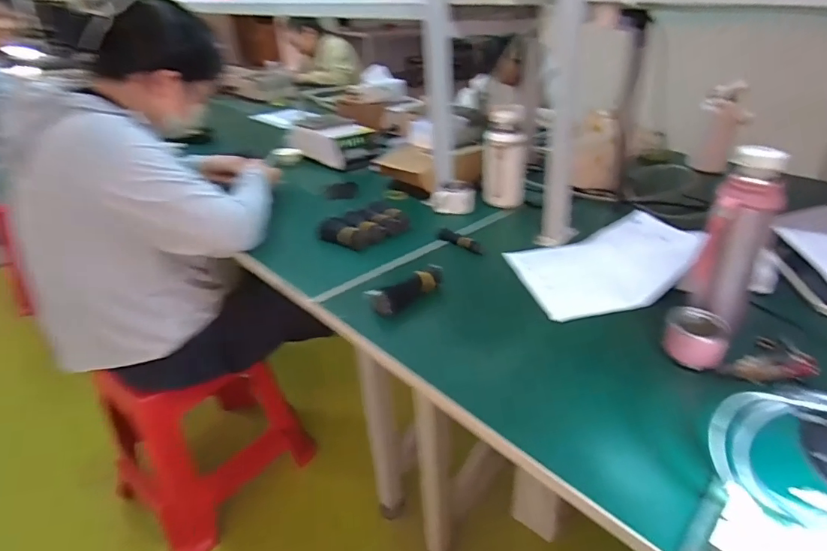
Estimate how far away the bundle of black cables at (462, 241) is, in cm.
89.0
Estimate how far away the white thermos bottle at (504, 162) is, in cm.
104.7
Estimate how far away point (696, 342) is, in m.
0.586
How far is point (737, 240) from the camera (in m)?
0.582
